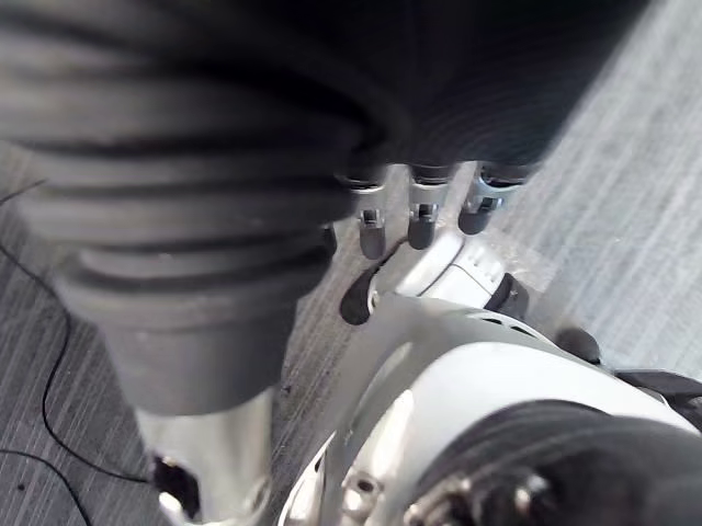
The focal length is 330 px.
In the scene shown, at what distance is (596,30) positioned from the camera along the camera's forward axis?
4.5cm

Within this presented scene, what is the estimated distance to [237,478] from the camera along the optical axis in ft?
0.33

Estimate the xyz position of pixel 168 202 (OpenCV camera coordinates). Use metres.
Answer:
(-0.028, -0.012, 0.052)

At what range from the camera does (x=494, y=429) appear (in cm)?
11.7

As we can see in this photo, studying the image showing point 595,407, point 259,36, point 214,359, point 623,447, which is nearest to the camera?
point 259,36

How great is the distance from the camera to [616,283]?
57.8 centimetres

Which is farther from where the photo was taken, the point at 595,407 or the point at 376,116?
the point at 595,407

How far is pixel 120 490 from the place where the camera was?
0.72 metres

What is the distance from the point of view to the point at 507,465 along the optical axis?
0.10 meters

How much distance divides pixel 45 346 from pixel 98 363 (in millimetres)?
116

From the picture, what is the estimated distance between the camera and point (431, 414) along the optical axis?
13.1 centimetres

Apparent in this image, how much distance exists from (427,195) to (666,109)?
0.64 meters

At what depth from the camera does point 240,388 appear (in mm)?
73

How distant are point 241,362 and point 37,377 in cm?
89.1

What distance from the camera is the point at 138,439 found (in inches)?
27.35

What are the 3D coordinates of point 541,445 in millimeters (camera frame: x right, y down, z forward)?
(62, 53, 104)

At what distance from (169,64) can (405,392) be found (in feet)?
0.45

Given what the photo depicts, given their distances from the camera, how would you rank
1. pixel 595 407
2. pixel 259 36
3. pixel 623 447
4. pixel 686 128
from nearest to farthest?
1. pixel 259 36
2. pixel 623 447
3. pixel 595 407
4. pixel 686 128

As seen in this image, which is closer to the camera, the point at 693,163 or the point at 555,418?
the point at 555,418

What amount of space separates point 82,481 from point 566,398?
3.202ft

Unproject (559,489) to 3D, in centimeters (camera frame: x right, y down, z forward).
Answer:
(6.0, 5.9, 9.2)

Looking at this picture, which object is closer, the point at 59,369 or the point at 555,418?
the point at 555,418

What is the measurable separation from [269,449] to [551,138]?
11.9cm
